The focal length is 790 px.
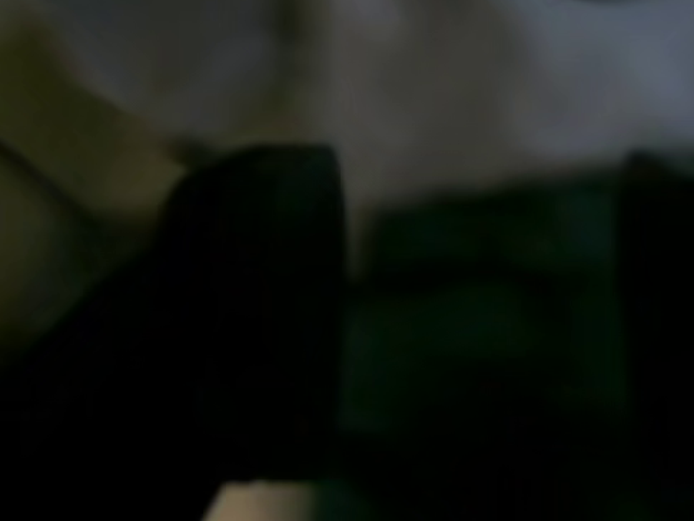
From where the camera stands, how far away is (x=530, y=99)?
231 mm

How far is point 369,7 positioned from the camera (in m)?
0.285

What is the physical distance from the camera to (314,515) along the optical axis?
0.634 ft

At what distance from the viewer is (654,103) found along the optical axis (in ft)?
0.684

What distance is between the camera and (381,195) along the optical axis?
0.239 m

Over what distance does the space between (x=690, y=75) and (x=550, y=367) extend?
0.093m

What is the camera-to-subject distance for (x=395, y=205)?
234 millimetres

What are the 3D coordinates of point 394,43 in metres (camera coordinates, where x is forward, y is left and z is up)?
(0.271, -0.017, 0.075)

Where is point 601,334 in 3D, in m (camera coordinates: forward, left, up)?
(0.180, -0.061, -0.018)

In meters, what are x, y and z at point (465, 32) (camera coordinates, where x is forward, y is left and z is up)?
(0.256, -0.040, 0.075)

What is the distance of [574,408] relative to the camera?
174 mm

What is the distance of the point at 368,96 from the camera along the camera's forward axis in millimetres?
267

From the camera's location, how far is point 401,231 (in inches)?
8.92
